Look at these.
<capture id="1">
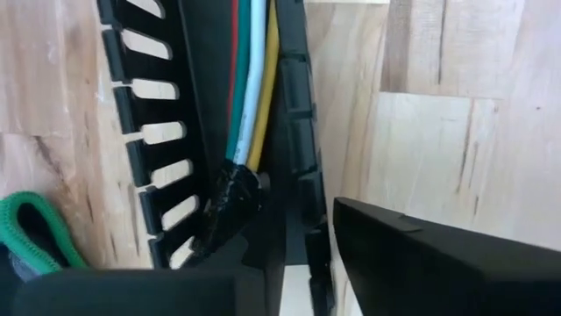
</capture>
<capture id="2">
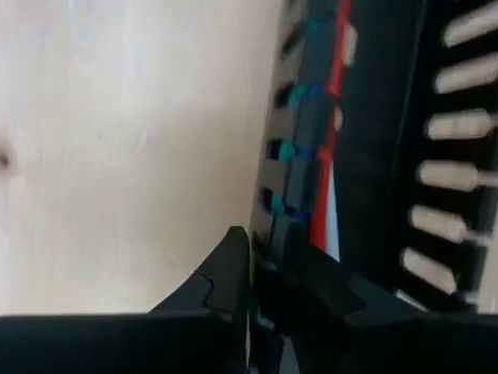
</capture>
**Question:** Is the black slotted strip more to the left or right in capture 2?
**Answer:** right

